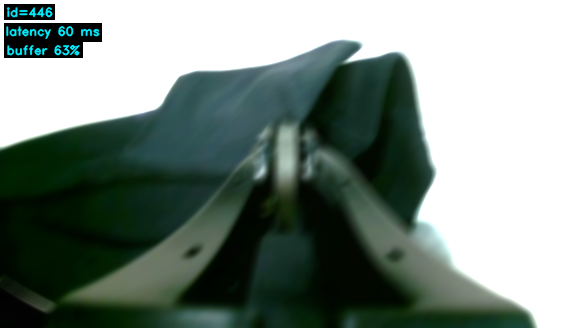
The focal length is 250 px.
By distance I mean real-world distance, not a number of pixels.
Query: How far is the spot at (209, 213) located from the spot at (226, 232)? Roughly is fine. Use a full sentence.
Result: The spot at (209, 213) and the spot at (226, 232) sit about 1 centimeter from each other.
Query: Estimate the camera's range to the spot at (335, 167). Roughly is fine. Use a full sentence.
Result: The scene depth at the spot at (335, 167) is 9 centimeters.
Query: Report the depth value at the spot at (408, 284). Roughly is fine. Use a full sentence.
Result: The spot at (408, 284) appears at a camera distance of 5 centimeters.
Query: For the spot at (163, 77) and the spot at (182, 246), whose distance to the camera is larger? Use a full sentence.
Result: Measured from the camera, the farther of the spot at (163, 77) and the spot at (182, 246) is the spot at (163, 77).
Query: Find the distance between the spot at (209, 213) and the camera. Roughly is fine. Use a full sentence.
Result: From where the picture was taken, the spot at (209, 213) is about 7 centimeters away.
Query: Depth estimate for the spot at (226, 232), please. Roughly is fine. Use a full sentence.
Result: Looking through the camera, the spot at (226, 232) is about 6 centimeters away.
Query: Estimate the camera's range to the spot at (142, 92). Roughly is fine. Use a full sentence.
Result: The scene depth at the spot at (142, 92) is 28 centimeters.
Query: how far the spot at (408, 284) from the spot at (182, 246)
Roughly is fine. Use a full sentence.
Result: The distance separating the spot at (408, 284) and the spot at (182, 246) is roughly 5 centimeters.
